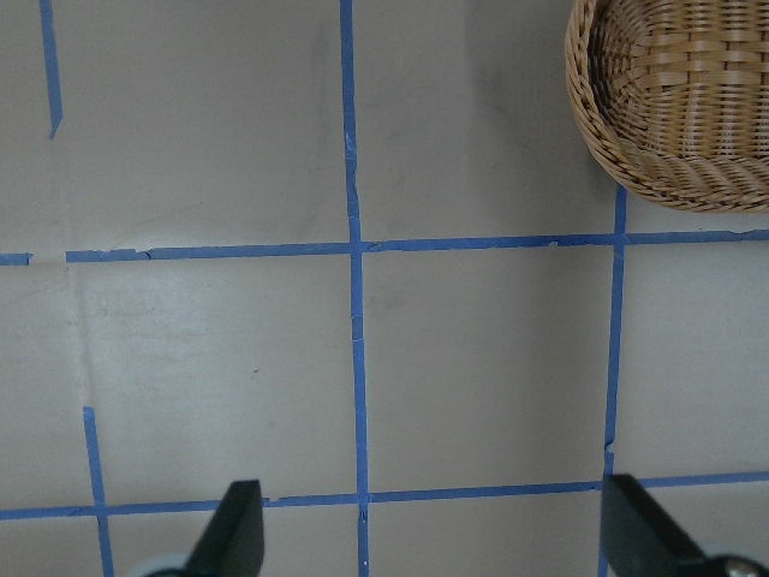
Relative to where the gripper currently aims, the basket at (668,75) lies 22.1 centimeters right and 20.0 centimeters up.
Along the gripper's pointing direction, the basket at (668,75) lies ahead of the fingertips by 32.8 centimeters.
